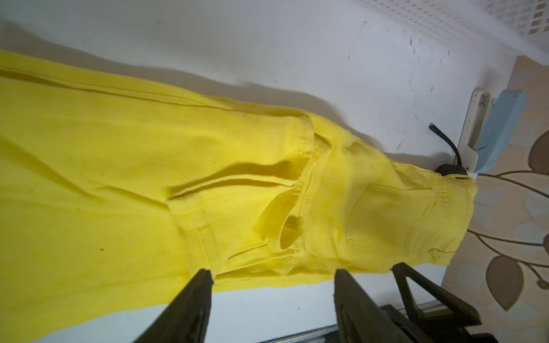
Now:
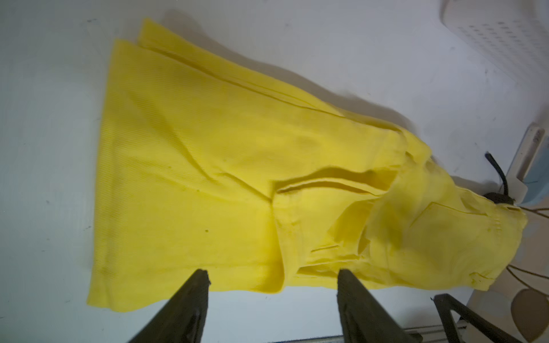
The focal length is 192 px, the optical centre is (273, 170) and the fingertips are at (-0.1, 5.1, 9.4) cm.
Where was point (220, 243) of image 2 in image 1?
[122, 260]
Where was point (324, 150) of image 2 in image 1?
[225, 146]
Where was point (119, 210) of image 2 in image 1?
out of view
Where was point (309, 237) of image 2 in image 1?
[224, 239]
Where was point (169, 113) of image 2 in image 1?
[12, 133]
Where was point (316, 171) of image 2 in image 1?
[220, 170]
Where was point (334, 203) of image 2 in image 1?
[251, 200]
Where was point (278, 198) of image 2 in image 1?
[172, 205]
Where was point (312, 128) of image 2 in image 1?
[205, 125]
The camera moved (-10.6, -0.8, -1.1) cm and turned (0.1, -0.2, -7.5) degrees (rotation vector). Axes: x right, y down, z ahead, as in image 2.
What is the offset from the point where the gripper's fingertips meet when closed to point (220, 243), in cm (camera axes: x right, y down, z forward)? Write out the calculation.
Match in image 1: (122, 260)
Lens distortion: small
Corrected for the turn = (122, 260) rotated by (-0.1, 0.2, 7.5) degrees = (113, 240)
Shift in x = 113 - 220 = -107 px
Pixels from centre = 113 - 273 = -160 px
Depth = (focal length * move right - pixels from centre * move ahead) / shift = (192 * (-10.6) - (-160) * (-1.1)) / (-107) = (-2035.2 - 176) / (-107) = -2211.2 / (-107) = 20.7 cm
Right of the camera: about -5.7 cm
Down from the camera: about 7.3 cm
From the fingertips = (right, down, depth) - fingertips = (-5.7, 7.3, 20.7) - (-0.1, 5.1, 9.4) = (-5.6, 2.2, 11.3) cm
Between the fingers? no
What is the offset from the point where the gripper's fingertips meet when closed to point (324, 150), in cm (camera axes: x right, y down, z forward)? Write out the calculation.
Match in image 1: (225, 146)
Lens distortion: small
Corrected for the turn = (225, 146) rotated by (-0.1, 0.2, 7.5) degrees = (229, 140)
Shift in x = 229 - 324 = -95 px
Pixels from centre = 229 - 273 = -44 px
Depth = (focal length * move right - pixels from centre * move ahead) / shift = (192 * (-10.6) - (-44) * (-1.1)) / (-95) = (-2035.2 - 48.4) / (-95) = -2083.6 / (-95) = 21.9 cm
Right of the camera = (x - centre x) * depth / focal length = (324 - 273) * 21.9 / 192 = 5.8 cm
Down from the camera = (y - centre y) * depth / focal length = (150 - 170) * 21.9 / 192 = -2.3 cm
From the fingertips = (right, down, depth) - fingertips = (5.8, -2.3, 21.9) - (-0.1, 5.1, 9.4) = (5.9, -7.4, 12.5) cm
Between the fingers? no
